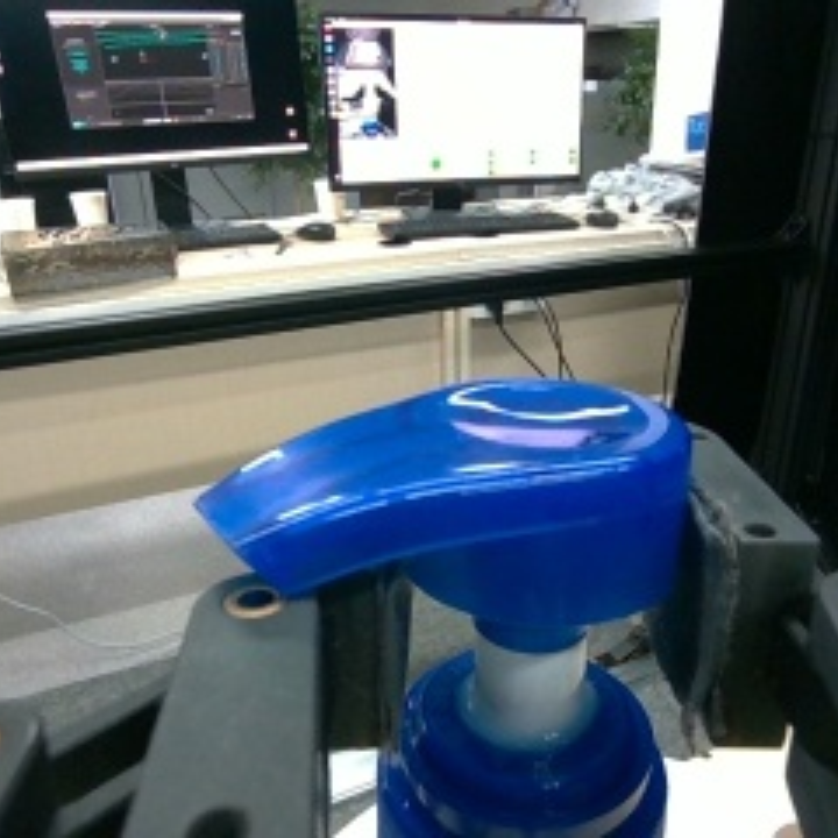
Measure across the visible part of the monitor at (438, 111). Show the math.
Physical size ~ 58.7 cm
Endpoints: (331, 109), (582, 114)
Size in the image = sqrt((582 - 331)**2 + (114 - 109)**2) = 251 px
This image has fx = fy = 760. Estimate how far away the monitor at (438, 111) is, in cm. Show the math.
Depth = focal length * physical size / size in the image = 760 * 58.7 / 251 = 177.7 cm
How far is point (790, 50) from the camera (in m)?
1.152
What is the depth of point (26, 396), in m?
1.278
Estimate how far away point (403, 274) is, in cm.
100.5
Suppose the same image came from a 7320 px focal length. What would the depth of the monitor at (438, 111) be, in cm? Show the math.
Depth = focal length * physical size / size in the image = 7320 * 58.7 / 251 = 1711.9 cm
